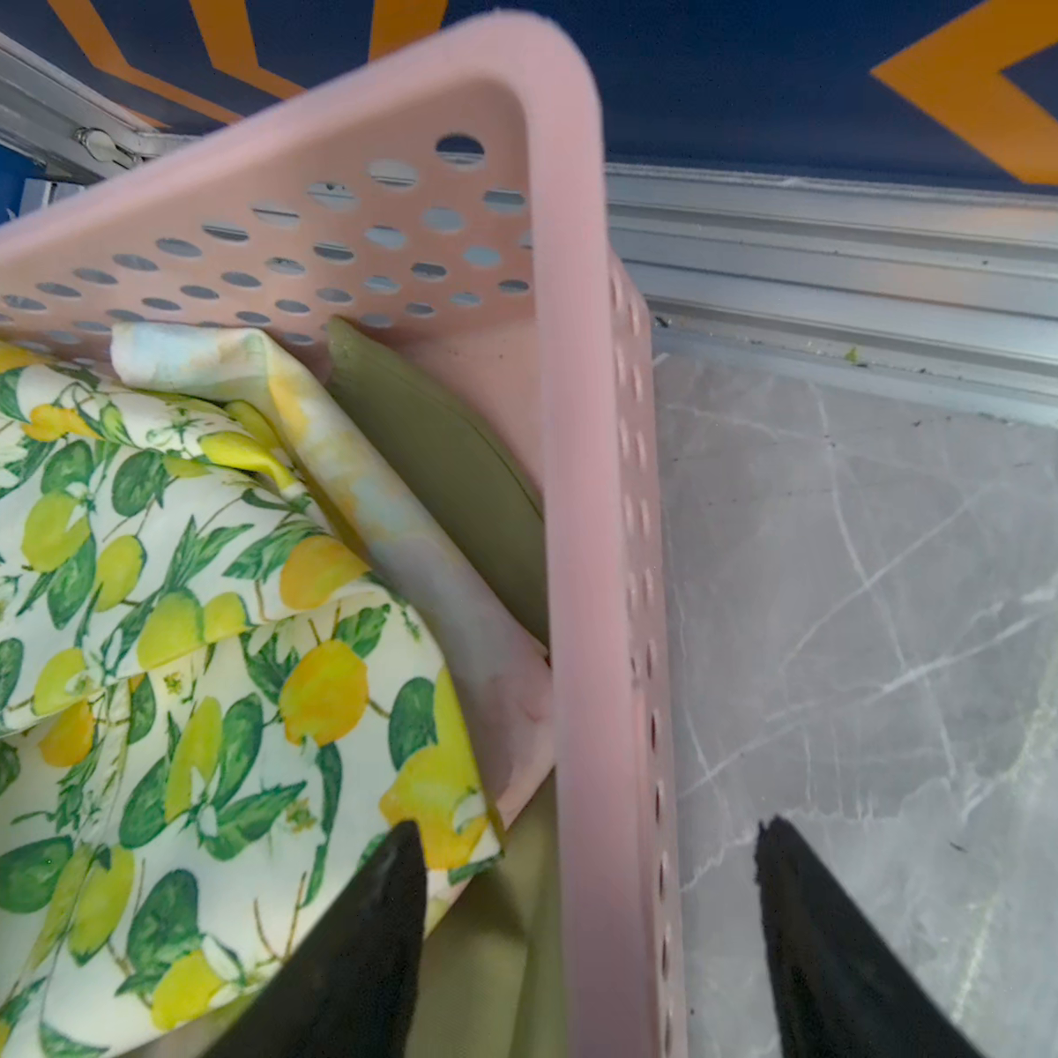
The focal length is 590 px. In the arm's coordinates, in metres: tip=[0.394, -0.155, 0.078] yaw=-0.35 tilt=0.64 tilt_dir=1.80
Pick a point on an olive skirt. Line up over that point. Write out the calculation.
Olive skirt: at (441, 448)
Going straight down, the gripper lands at: (596, 855)
Offset right in the image ≈ -0.066 m
Offset up in the image ≈ 0.072 m
Image right, in the arm's axes = (cos(yaw), sin(yaw)) = (cos(-0.35), sin(-0.35)) = (0.939, -0.343)
Image up, in the arm's axes = (-sin(yaw), cos(yaw)) = (0.343, 0.939)
Move = offset right × image right + offset up × image up = -0.066 × (0.939, -0.343) + 0.072 × (0.343, 0.939) = (-0.037, 0.090) m
Goal = tip + move = (0.394, -0.155) + (-0.037, 0.090) = (0.357, -0.065) m
Distance to move = √((-0.037)² + 0.090²) = 0.097 m
Lined up before moving (within 0.02 m)? 0.097 ≥ 0.02, so no
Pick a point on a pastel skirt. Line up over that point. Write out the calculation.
Pastel skirt: at (369, 515)
Going straight down, the gripper lands at: (596, 855)
Offset right in the image ≈ -0.074 m
Offset up in the image ≈ 0.054 m
Image right, in the arm's axes = (cos(yaw), sin(yaw)) = (cos(-0.35), sin(-0.35)) = (0.939, -0.343)
Image up, in the arm's axes = (-sin(yaw), cos(yaw)) = (0.343, 0.939)
Move = offset right × image right + offset up × image up = -0.074 × (0.939, -0.343) + 0.054 × (0.343, 0.939) = (-0.051, 0.076) m
Goal = tip + move = (0.394, -0.155) + (-0.051, 0.076) = (0.343, -0.079) m
Distance to move = √((-0.051)² + 0.076²) = 0.092 m
Lined up before moving (within 0.02 m)? 0.092 ≥ 0.02, so no
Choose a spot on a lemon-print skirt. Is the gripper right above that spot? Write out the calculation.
Lemon-print skirt: at (129, 641)
Going straight down, the gripper lands at: (596, 855)
Offset right in the image ≈ -0.131 m
Offset up in the image ≈ 0.024 m
Image right, in the arm's axes = (cos(yaw), sin(yaw)) = (cos(-0.35), sin(-0.35)) = (0.939, -0.343)
Image up, in the arm's axes = (-sin(yaw), cos(yaw)) = (0.343, 0.939)
Move = offset right × image right + offset up × image up = -0.131 × (0.939, -0.343) + 0.024 × (0.343, 0.939) = (-0.115, 0.067) m
Goal = tip + move = (0.394, -0.155) + (-0.115, 0.067) = (0.279, -0.088) m
Distance to move = √((-0.115)² + 0.067²) = 0.133 m
Lined up (within 0.02 m)? 0.133 ≥ 0.02, so no
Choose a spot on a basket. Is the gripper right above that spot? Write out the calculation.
Basket: at (571, 365)
Going straight down, the gripper lands at: (596, 855)
Offset right in the image ≈ 0.002 m
Offset up in the image ≈ 0.069 m
Image right, in the arm's axes = (cos(yaw), sin(yaw)) = (cos(-0.35), sin(-0.35)) = (0.939, -0.343)
Image up, in the arm's axes = (-sin(yaw), cos(yaw)) = (0.343, 0.939)
Move = offset right × image right + offset up × image up = 0.002 × (0.939, -0.343) + 0.069 × (0.343, 0.939) = (0.026, 0.064) m
Goal = tip + move = (0.394, -0.155) + (0.026, 0.064) = (0.420, -0.091) m
Distance to move = √(0.026² + 0.064²) = 0.069 m
Lined up (within 0.02 m)? 0.069 ≥ 0.02, so no
